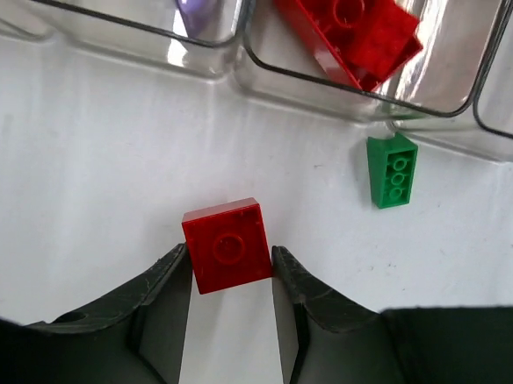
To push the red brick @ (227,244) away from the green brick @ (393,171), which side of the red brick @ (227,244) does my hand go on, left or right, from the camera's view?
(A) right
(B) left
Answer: A
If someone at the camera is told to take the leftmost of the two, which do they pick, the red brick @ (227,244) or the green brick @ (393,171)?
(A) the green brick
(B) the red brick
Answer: B
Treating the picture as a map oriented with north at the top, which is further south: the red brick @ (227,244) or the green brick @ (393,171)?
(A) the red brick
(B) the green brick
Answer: A
